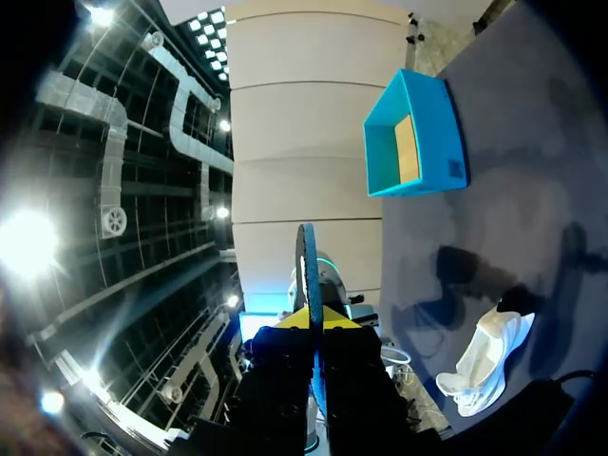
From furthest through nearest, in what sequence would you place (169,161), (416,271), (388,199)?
(169,161) > (388,199) > (416,271)

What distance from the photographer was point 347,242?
6.570 feet

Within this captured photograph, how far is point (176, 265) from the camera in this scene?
14.161ft

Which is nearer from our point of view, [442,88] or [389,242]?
[442,88]

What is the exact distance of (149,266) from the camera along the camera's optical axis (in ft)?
11.00

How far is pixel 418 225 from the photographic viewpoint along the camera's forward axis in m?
0.61

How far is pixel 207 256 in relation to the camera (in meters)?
5.36

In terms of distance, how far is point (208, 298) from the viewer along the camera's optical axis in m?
5.32

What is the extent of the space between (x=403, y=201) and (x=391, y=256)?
0.850 ft

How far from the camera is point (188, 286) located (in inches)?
177.70

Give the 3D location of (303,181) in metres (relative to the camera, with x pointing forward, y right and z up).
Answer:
(1.887, -0.134, 0.500)

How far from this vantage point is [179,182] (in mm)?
4253

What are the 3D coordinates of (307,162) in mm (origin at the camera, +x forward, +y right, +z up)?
(1871, -99, 692)

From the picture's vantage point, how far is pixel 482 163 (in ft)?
0.98

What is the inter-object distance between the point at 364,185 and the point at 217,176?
5.12 metres

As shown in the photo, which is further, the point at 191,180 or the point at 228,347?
the point at 228,347

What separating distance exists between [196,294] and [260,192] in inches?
184.35

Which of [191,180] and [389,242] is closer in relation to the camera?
[389,242]

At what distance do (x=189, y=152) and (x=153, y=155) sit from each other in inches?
41.66

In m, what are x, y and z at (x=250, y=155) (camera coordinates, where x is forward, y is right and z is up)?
(1.840, -0.681, 0.795)

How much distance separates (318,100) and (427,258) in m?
1.78

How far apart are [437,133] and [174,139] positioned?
17.013 feet

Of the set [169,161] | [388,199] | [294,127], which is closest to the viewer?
[388,199]
